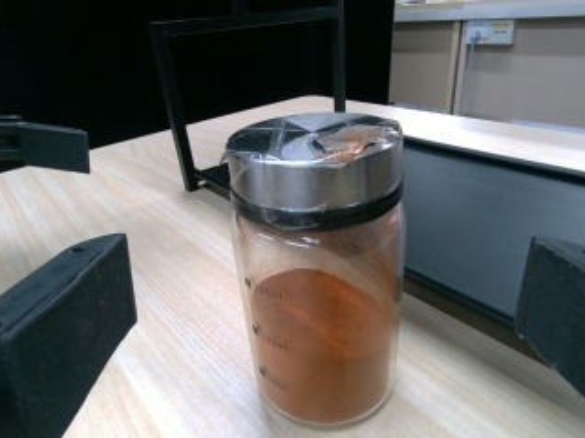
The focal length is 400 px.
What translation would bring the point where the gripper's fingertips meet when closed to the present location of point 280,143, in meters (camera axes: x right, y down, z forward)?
(-0.011, -0.032, 0.019)

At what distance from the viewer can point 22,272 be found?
270 millimetres

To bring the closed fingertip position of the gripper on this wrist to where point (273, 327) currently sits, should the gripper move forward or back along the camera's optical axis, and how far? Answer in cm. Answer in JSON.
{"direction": "forward", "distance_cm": 2.8}

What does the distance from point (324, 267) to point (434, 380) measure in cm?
9.2

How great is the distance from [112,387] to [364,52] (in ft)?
3.771

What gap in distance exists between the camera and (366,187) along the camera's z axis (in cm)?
11.7

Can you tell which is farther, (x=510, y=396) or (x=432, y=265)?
(x=432, y=265)

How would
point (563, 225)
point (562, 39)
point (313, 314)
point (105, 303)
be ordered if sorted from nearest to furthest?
point (105, 303), point (313, 314), point (563, 225), point (562, 39)

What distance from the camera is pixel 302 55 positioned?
123.9 centimetres

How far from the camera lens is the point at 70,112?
1.201 metres

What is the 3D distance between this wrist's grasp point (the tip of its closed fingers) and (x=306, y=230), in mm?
10

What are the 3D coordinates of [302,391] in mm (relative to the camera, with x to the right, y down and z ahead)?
(4, 65, 150)

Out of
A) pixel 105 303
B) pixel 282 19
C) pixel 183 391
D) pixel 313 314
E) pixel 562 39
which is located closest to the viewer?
pixel 105 303

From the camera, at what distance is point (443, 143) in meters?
0.394

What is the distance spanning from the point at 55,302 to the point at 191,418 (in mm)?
127

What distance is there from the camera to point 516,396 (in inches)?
6.44

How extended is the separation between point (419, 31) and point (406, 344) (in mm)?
1776

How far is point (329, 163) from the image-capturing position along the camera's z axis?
11.3cm

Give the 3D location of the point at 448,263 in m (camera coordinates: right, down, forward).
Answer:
(0.090, 0.026, 0.231)

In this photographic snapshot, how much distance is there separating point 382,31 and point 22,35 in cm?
100.6

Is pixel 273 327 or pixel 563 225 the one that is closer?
pixel 273 327

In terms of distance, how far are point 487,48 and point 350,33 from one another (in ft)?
2.413

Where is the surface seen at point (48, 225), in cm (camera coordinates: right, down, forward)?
(-21.1, 0.6, 33.8)

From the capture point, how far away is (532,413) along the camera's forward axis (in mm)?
156

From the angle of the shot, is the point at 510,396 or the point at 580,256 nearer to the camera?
the point at 580,256

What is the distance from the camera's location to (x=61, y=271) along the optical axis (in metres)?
0.071

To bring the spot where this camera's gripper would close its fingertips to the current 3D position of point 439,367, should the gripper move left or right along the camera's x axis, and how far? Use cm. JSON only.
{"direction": "right", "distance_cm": 6.0}
